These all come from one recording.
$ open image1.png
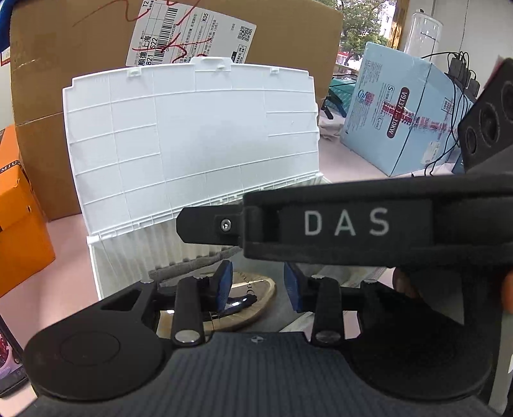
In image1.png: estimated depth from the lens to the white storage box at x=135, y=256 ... 15cm
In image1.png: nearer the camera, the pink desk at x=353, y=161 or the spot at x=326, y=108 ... the pink desk at x=353, y=161
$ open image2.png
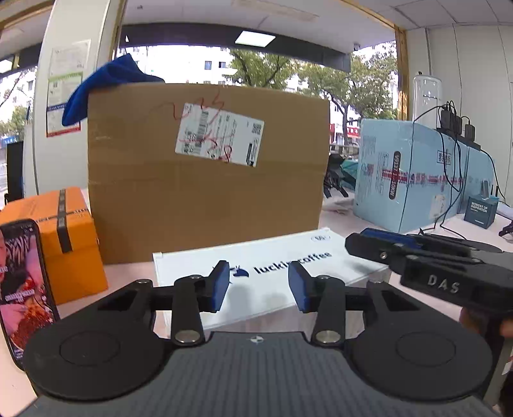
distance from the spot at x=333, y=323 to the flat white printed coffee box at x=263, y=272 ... 13cm
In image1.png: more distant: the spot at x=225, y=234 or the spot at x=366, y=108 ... the spot at x=366, y=108
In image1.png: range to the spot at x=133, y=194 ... 14cm
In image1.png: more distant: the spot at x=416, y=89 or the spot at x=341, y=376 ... the spot at x=416, y=89
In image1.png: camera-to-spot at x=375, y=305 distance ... 7cm
